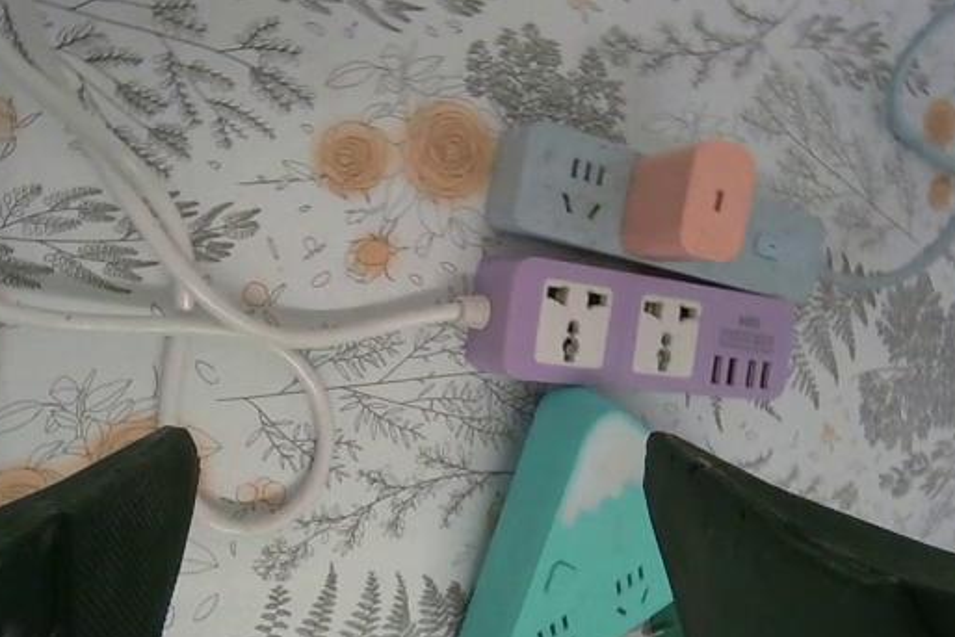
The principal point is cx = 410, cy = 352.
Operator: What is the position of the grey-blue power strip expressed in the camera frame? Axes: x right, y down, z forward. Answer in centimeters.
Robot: (5.9, -6.7, 28.9)
